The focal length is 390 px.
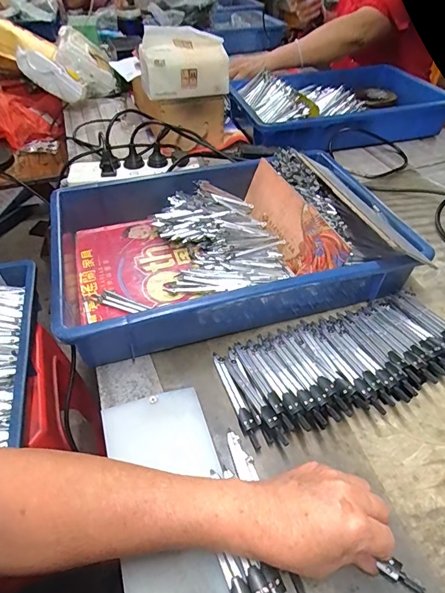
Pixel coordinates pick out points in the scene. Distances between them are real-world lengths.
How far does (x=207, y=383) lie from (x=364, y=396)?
0.509 feet

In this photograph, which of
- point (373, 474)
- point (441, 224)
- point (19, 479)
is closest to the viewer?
point (19, 479)

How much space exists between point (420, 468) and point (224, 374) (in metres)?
0.20

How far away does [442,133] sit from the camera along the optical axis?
782mm

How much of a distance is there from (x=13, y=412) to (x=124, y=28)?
1.12 m

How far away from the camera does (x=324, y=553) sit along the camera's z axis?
252mm

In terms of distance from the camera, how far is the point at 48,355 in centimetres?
67.9

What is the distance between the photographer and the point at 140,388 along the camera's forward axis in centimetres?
40.5

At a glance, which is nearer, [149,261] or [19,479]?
[19,479]

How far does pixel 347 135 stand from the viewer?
2.414 ft

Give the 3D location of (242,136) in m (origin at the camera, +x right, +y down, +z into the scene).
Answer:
(0.043, -0.339, 0.823)

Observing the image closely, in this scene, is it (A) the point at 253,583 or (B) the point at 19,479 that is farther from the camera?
(A) the point at 253,583

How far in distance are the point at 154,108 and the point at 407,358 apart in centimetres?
61.6

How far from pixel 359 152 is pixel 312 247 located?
0.39 meters

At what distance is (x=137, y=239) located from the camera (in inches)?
22.49

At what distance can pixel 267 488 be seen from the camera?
0.925ft

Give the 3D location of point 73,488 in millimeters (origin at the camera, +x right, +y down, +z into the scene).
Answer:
(-96, 124, 250)

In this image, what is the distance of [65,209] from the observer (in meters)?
0.56

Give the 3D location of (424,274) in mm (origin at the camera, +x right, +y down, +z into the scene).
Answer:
(275, -30, 527)

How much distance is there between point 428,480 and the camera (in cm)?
34.2

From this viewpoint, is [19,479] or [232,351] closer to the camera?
[19,479]

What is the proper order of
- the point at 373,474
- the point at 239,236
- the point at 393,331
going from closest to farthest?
the point at 373,474 < the point at 393,331 < the point at 239,236

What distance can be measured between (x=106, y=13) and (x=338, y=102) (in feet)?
3.37
